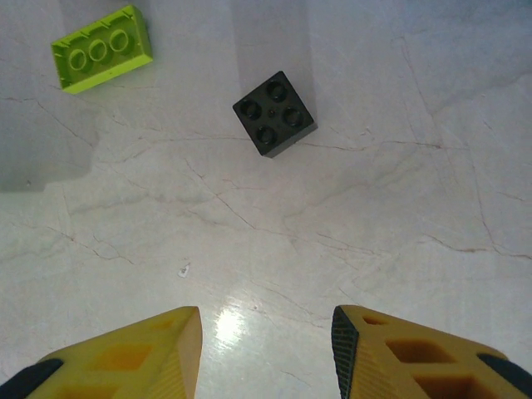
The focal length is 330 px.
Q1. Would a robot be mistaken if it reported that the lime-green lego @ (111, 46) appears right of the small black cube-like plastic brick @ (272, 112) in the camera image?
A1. yes

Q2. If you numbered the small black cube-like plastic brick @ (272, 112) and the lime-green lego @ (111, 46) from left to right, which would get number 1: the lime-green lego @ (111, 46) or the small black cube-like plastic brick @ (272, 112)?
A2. the lime-green lego

